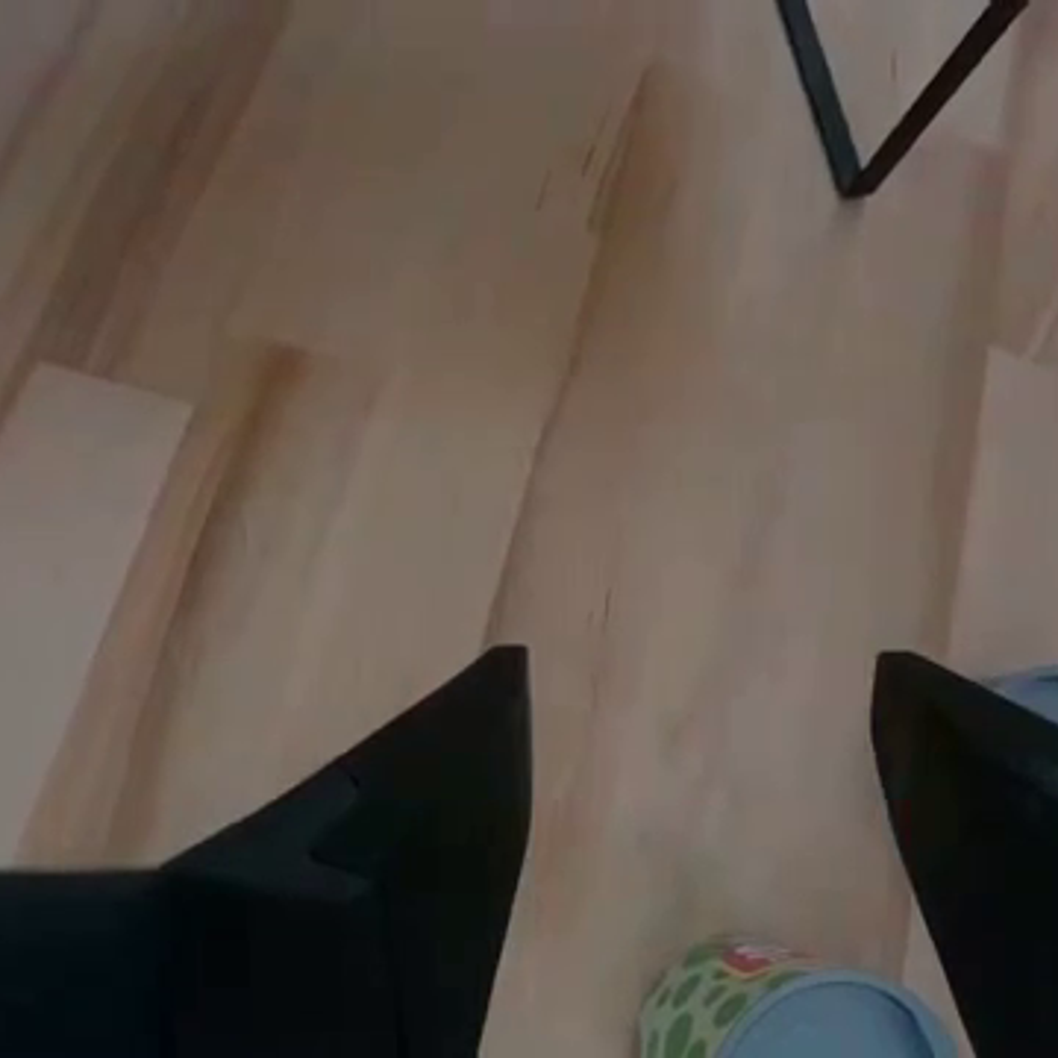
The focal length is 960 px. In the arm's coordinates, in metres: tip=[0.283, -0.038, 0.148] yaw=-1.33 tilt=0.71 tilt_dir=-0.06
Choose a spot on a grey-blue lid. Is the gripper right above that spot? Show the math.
Grey-blue lid: pixel (836, 1012)
Spot straight below the gripper: (534, 790)
Error right in the picture ≈ 0.061 m
Error up in the picture ≈ -0.050 m
Picture right, in the arm's axes = (cos(yaw), sin(yaw)) = (cos(-1.33), sin(-1.33)) = (0.238, -0.971)
Picture up, in the arm's axes = (-sin(yaw), cos(yaw)) = (0.971, 0.238)
Move = error right · picture right + error up · picture up = 0.061 · (0.238, -0.971) + (-0.050) · (0.971, 0.238) = (-0.034, -0.071) m
Goal = tip + move = (0.283, -0.038) + (-0.034, -0.071) = (0.249, -0.109) m
Length of the move = √((-0.034)² + (-0.071)²) = 0.079 m
Lined up (within 0.02 m)? 0.079 ≥ 0.02, so no
